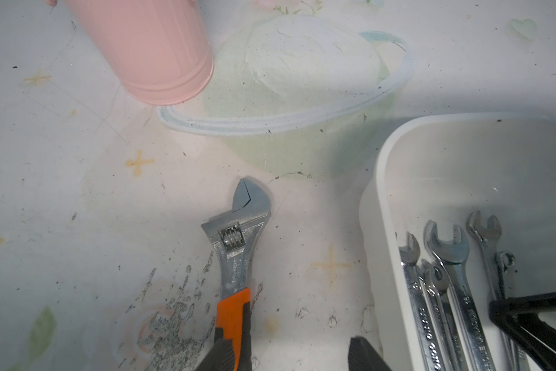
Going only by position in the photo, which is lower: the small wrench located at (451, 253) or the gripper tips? the gripper tips
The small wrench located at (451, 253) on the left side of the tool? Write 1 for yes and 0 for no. 0
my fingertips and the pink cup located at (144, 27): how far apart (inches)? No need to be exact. 8 in
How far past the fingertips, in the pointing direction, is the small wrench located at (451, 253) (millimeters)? 96 mm
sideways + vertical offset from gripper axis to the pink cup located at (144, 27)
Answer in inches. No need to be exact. 4 in to the left / 5 in up
